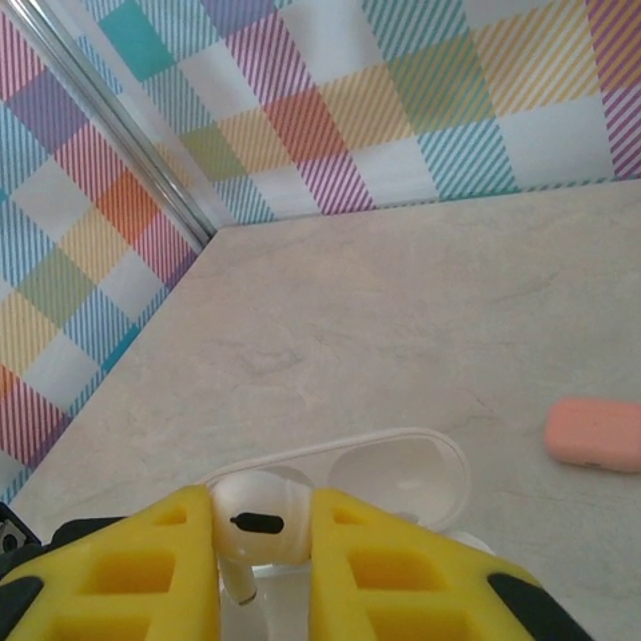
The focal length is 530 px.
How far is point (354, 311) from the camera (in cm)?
55.0
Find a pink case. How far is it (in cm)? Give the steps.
Position in the image: (601, 434)
Opposite edges: (597, 468), (607, 399)
Span in the image = √((607 − 597)² + (468 − 399)²) = 70 px
True span ≈ 4.4 cm
Distance from the camera = focal length × true span / span in the image = 530 × 4.4 / 70 = 33.3 cm
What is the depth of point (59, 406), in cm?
76.1
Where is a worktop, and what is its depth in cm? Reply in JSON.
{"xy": [394, 307], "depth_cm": 52.3}
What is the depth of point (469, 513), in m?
0.349
